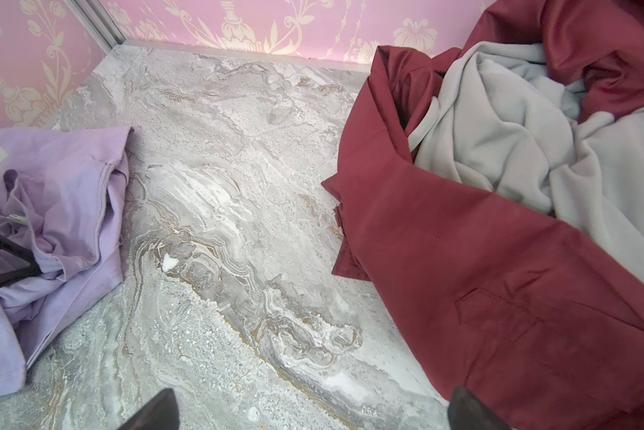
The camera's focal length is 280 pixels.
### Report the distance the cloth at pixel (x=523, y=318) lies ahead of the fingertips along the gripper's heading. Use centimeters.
~7.3 cm.

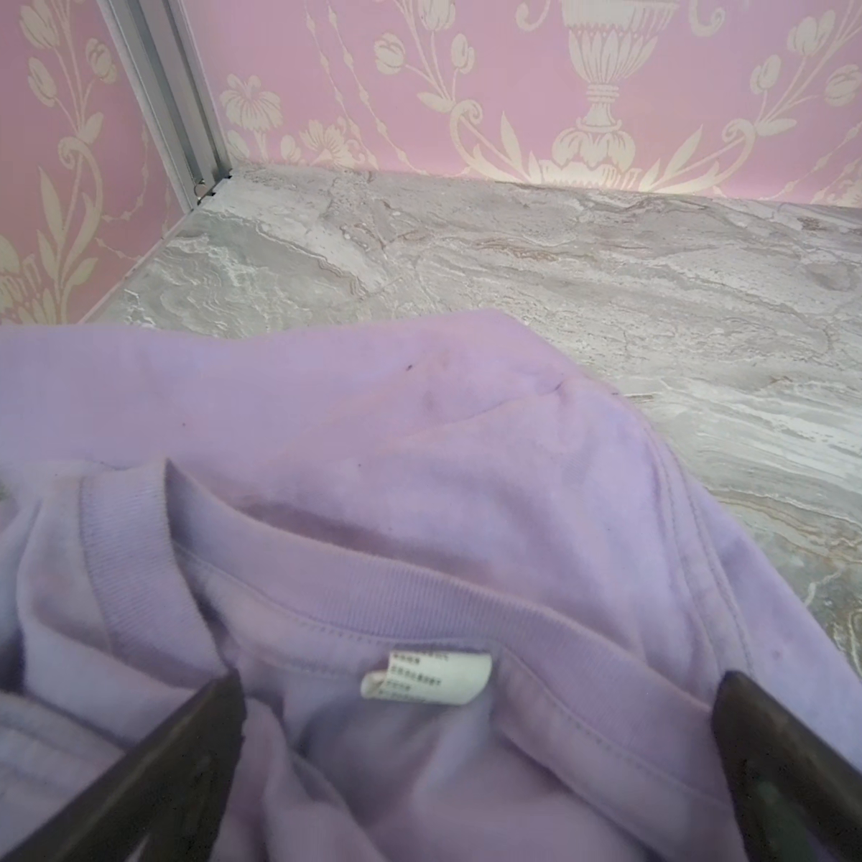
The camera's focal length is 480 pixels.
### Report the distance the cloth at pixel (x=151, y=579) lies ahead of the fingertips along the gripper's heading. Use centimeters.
~3.1 cm.

